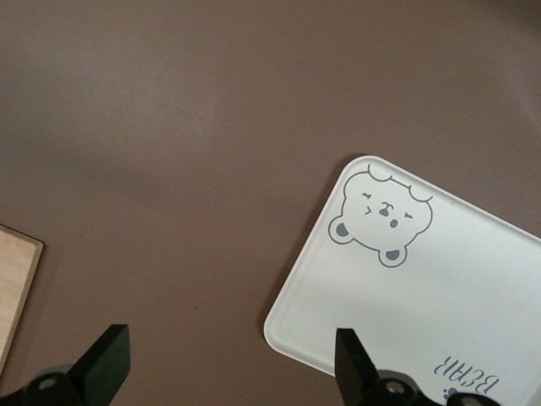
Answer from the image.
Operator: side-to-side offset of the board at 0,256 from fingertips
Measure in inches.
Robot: left by 11.7 inches
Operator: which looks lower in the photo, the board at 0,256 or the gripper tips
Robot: the gripper tips
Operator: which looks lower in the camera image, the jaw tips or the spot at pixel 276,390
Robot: the spot at pixel 276,390
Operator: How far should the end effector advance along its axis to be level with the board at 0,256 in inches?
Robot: 10.0 inches
